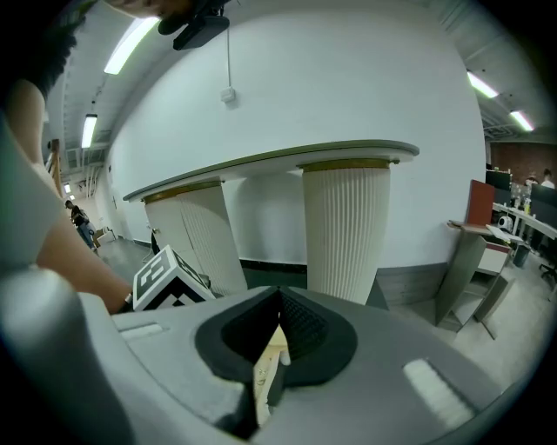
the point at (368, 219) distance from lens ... 30 centimetres
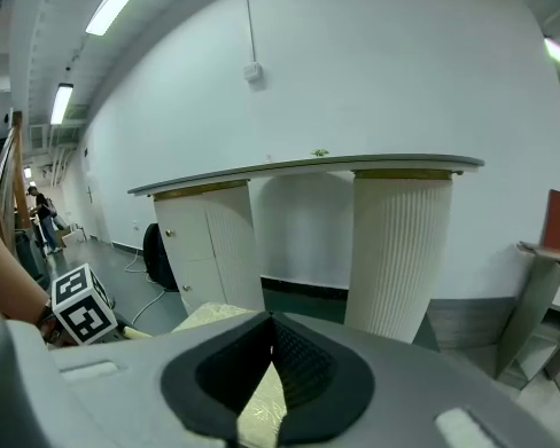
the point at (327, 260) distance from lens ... 95 centimetres
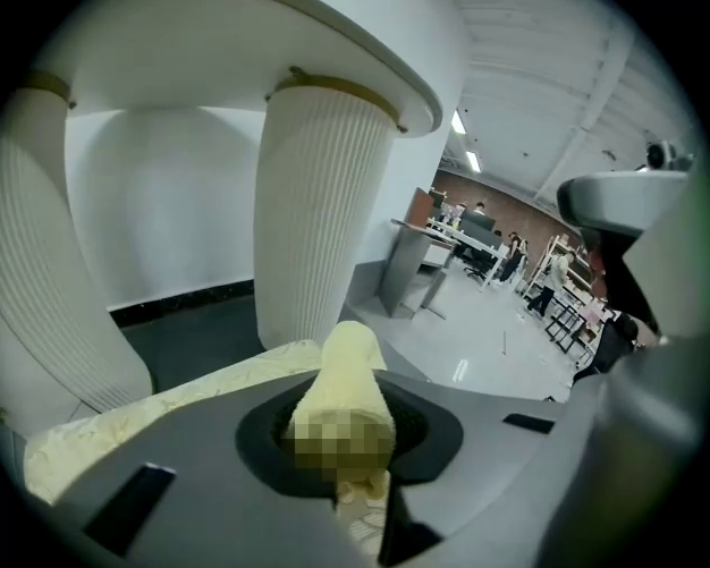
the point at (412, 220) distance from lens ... 141 centimetres
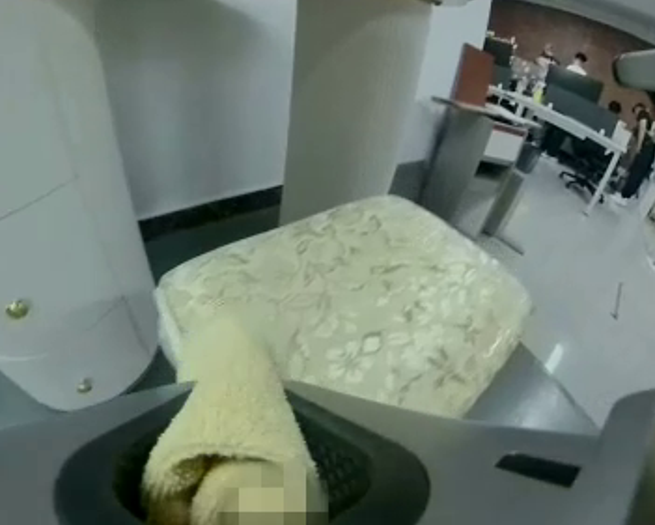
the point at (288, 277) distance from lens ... 25 centimetres
